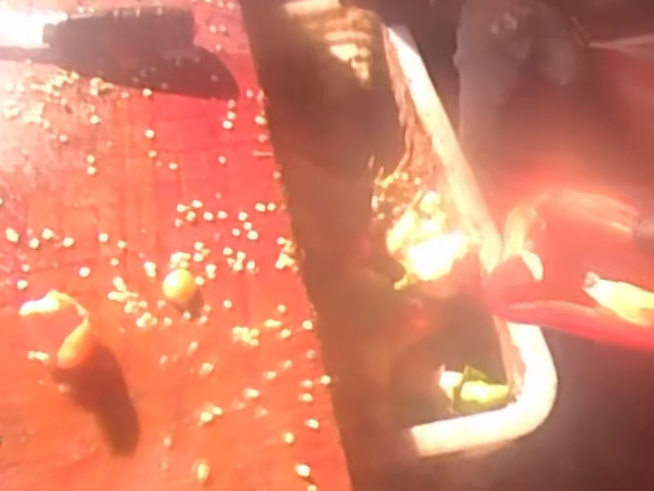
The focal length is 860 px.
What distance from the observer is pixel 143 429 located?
393 millimetres

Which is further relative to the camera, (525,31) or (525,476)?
(525,476)

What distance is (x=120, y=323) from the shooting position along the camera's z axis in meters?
0.425

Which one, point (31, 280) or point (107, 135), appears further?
point (107, 135)

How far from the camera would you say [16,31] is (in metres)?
0.537

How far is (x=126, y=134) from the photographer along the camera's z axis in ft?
1.619

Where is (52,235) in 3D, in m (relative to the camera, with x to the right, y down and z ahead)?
(-0.147, -0.005, 0.453)

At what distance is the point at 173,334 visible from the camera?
42.3 centimetres

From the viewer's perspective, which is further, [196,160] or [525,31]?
[196,160]

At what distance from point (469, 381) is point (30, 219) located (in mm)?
265

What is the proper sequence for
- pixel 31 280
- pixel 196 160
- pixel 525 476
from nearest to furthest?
pixel 31 280 → pixel 196 160 → pixel 525 476

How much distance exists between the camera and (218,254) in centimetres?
45.1

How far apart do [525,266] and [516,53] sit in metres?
0.096

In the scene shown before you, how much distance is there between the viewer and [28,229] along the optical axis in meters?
0.453

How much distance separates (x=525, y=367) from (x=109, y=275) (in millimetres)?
230

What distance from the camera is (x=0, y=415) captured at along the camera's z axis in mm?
392

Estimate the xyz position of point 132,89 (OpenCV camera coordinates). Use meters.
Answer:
(-0.119, -0.095, 0.517)

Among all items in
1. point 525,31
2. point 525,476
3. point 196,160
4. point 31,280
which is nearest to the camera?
point 525,31

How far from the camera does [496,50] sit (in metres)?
0.395

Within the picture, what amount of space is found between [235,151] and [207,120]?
0.031m

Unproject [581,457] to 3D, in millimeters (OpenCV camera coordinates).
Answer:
(212, 177, 754)

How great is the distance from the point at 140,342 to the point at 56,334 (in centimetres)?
4.0
